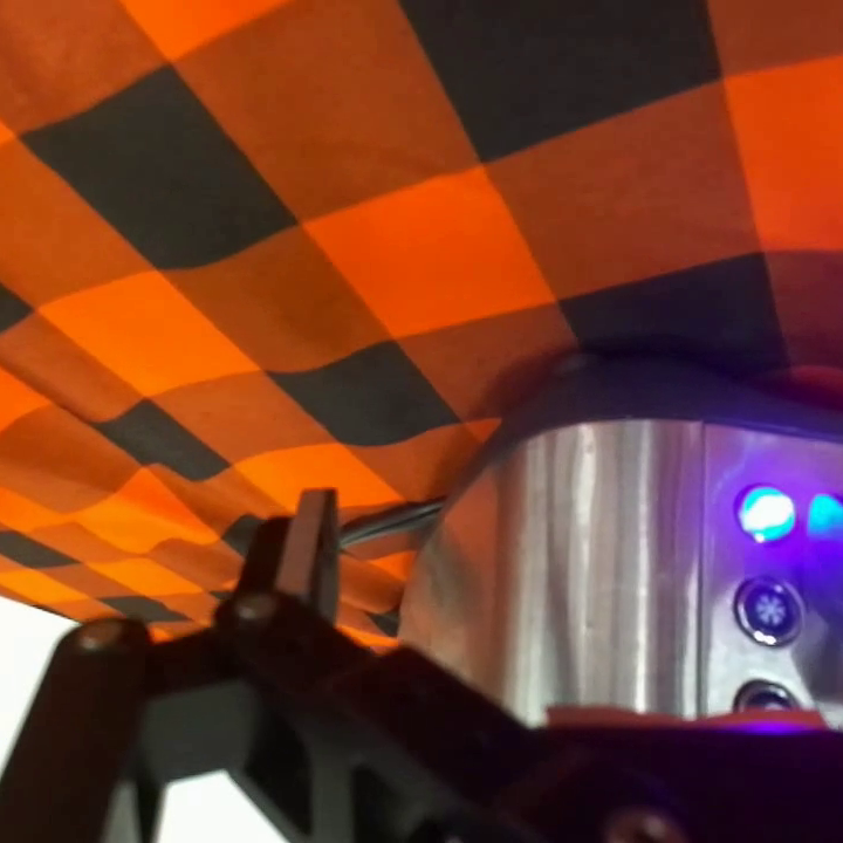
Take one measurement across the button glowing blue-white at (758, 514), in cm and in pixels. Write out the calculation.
True span ~ 1.1 cm
Opposite edges: (738, 519), (795, 508)
Span in pixels = sqrt((795 - 738)**2 + (519 - 508)**2) = 58 px
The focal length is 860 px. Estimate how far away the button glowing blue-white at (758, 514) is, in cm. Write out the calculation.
Distance from the camera = focal length * true span / span in pixels = 860 * 1.1 / 58 = 16.3 cm
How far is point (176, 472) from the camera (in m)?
0.277
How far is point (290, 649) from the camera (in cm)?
10.7
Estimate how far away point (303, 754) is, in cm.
11.6
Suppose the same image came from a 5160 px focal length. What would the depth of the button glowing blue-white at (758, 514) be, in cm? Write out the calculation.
Distance from the camera = focal length * true span / span in pixels = 5160 * 1.1 / 58 = 97.9 cm
